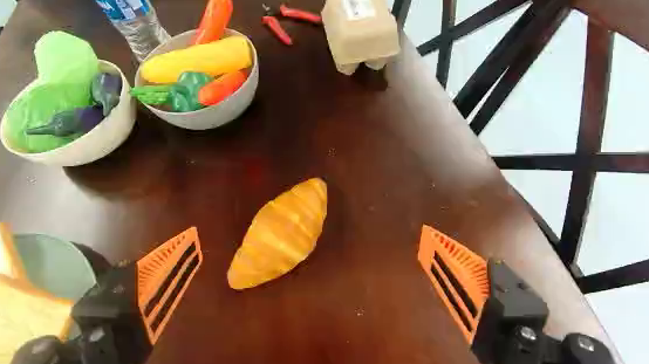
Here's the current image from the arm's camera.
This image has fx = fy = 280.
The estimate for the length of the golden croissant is fourteen centimetres.
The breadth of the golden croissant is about seven centimetres.
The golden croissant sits twenty-eight centimetres from the camera.
